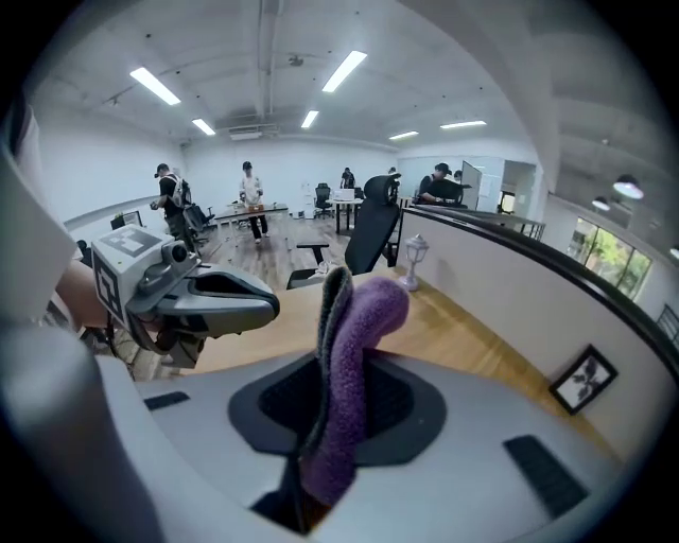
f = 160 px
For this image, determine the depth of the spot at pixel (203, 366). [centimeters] 26 centimeters
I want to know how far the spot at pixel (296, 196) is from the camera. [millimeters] 5072 millimeters
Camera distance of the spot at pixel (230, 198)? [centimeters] 420 centimeters
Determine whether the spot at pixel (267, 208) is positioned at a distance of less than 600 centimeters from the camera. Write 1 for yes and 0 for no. 1
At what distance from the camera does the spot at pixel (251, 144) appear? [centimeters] 393 centimeters
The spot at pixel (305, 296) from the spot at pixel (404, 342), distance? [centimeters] 32 centimeters
